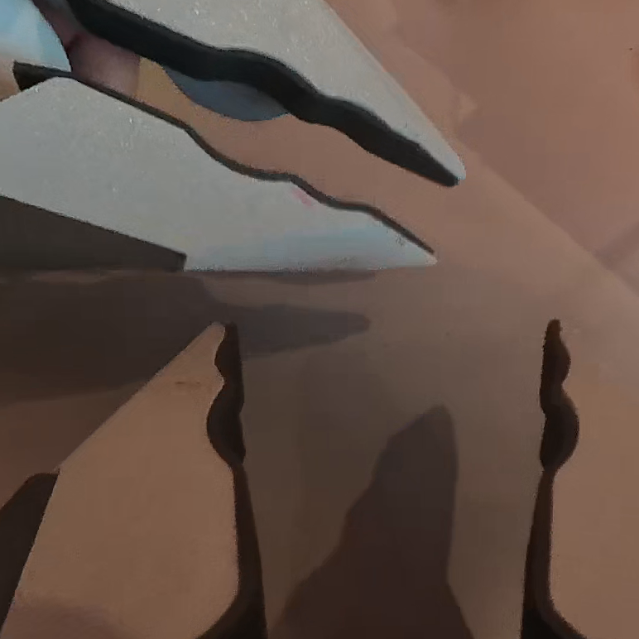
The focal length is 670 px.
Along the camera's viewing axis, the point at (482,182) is 23.8 cm out.
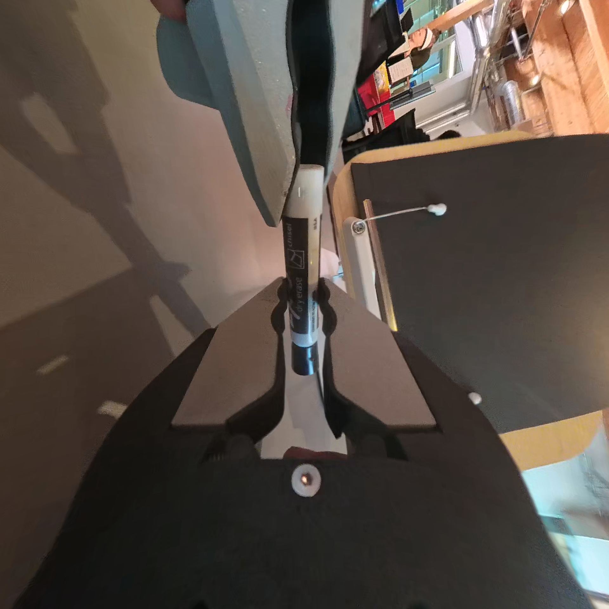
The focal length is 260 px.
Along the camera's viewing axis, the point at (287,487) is 4.9 cm out.
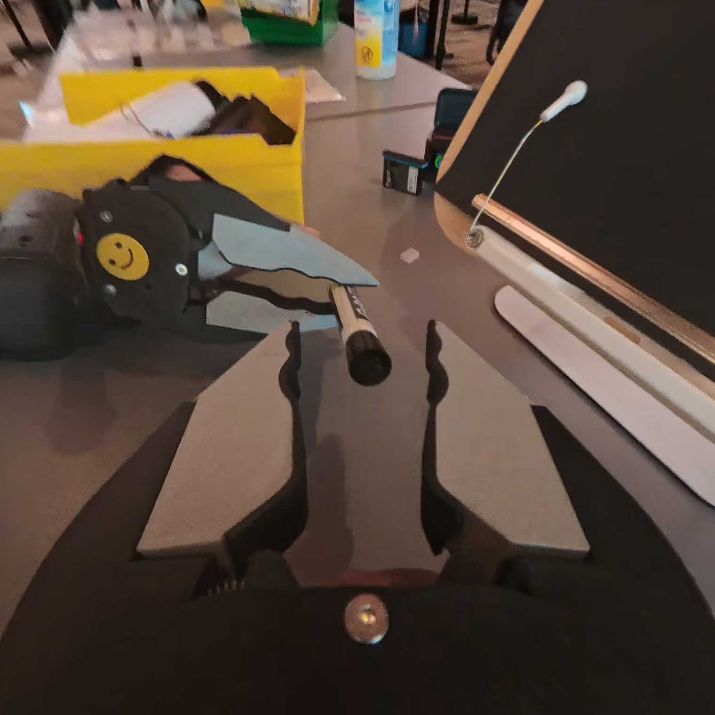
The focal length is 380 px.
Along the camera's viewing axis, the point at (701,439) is 24.1 cm out.
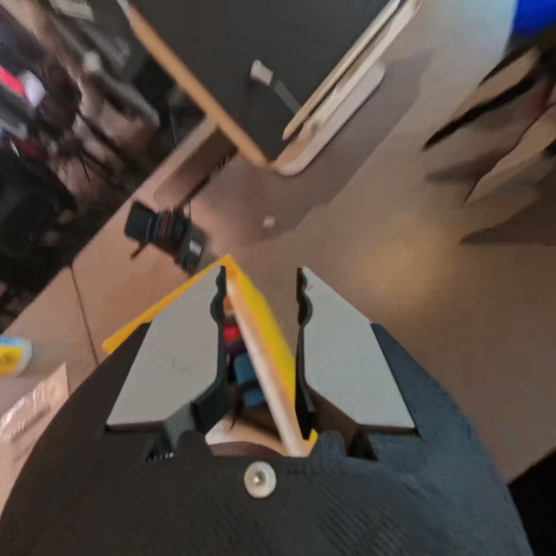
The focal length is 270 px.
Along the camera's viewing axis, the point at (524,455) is 22.7 cm out.
